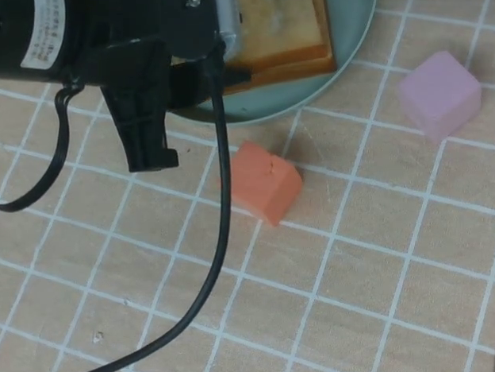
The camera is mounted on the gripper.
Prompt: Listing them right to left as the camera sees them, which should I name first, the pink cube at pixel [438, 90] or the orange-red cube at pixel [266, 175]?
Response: The pink cube

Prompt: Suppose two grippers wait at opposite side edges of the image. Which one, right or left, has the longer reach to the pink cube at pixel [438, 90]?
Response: Left

